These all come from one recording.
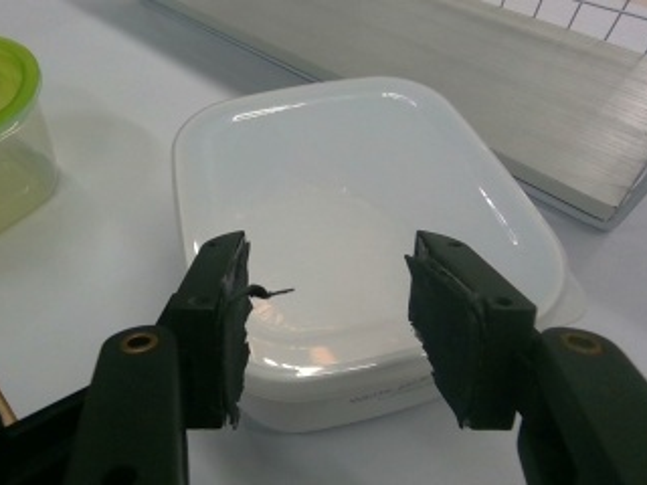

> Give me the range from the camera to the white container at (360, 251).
20.6 centimeters
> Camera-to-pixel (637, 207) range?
23.9 centimeters
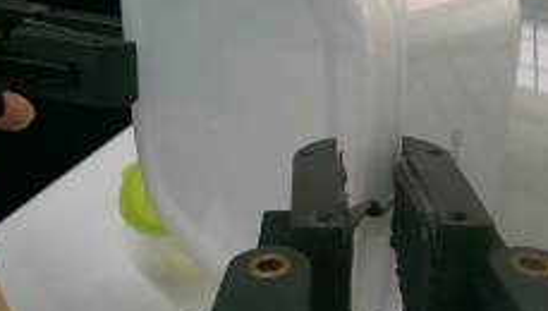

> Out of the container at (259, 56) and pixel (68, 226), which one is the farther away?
pixel (68, 226)
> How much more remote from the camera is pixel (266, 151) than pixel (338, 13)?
5.6 centimeters
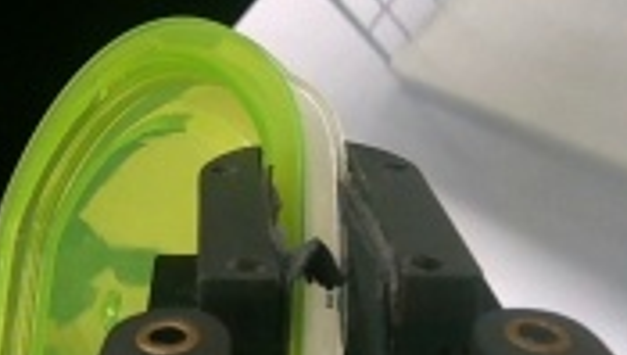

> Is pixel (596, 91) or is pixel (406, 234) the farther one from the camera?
pixel (596, 91)
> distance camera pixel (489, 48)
36.6 centimeters
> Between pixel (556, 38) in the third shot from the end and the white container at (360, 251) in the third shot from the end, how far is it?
22.7 centimeters
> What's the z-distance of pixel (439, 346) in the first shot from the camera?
9.0 centimeters
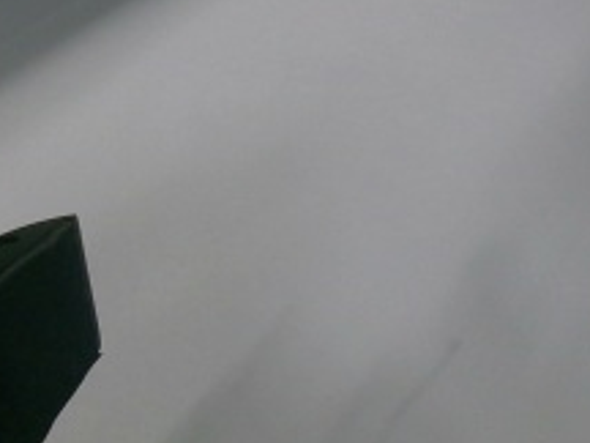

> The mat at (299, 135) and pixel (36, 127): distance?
7.6 centimeters
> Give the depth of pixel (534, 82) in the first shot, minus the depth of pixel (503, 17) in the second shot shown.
14.6 centimeters
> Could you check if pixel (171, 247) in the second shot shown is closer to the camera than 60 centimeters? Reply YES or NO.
YES
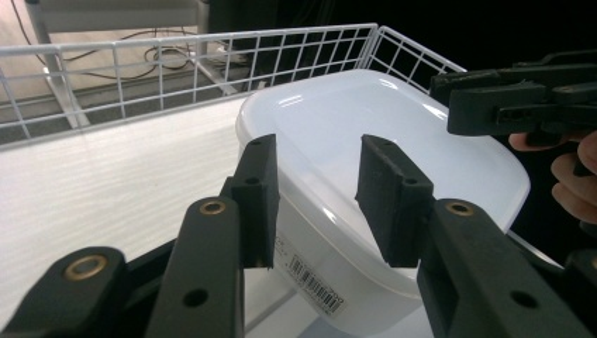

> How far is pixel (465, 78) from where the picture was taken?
18.0 centimeters
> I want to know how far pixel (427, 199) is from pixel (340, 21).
153.2 centimeters
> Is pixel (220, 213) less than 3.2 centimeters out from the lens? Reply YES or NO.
NO
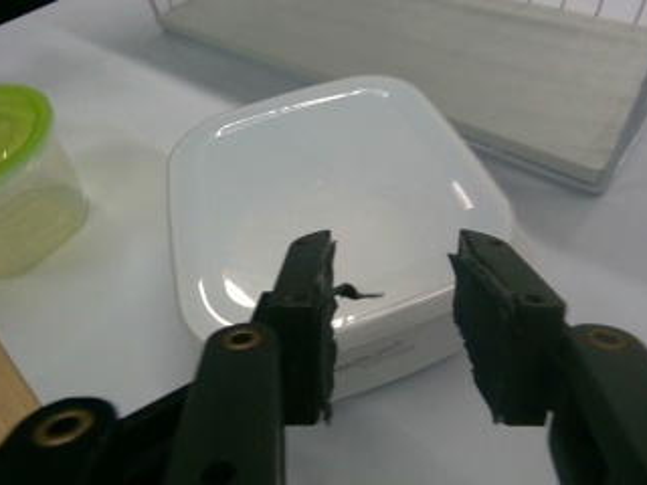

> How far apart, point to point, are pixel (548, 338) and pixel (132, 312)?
20.6 centimeters
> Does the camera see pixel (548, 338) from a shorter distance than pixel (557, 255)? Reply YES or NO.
YES
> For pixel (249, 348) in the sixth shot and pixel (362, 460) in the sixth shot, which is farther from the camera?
pixel (362, 460) in the sixth shot
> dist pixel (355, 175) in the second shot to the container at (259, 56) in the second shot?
5.2 centimeters
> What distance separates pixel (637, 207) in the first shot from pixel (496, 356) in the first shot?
21.5 centimeters
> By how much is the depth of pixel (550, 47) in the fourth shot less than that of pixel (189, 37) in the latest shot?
21.0 centimeters
